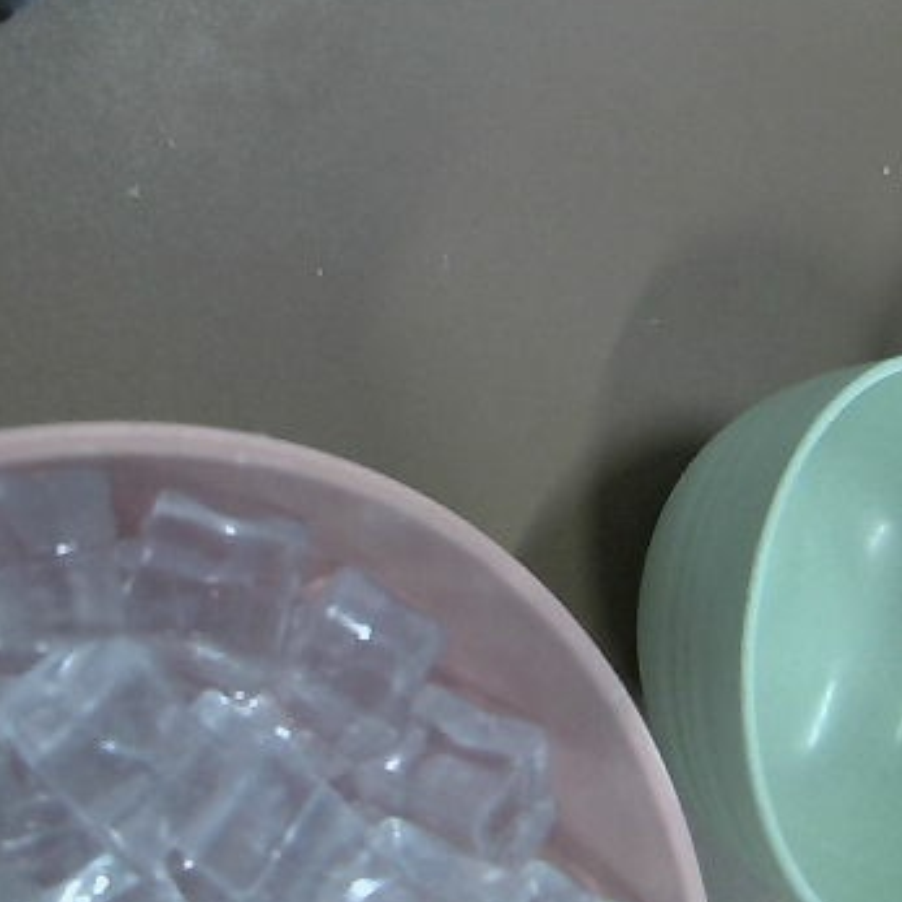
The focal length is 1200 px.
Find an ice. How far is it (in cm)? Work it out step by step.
Location: (469, 770)
Edges: (401, 740), (555, 814)
Size in the image = √((555 − 401)² + (814 − 740)²) = 171 px
Real size ≈ 2.7 cm
Depth = focal length × real size / size in the image = 1200 × 2.7 / 171 = 18.9 cm
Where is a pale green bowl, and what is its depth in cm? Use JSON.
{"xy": [861, 601], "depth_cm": 33.4}
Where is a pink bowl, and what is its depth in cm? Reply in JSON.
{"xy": [521, 648], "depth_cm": 17.9}
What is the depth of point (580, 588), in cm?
30.2
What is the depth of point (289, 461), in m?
0.165
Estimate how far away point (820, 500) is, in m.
0.327
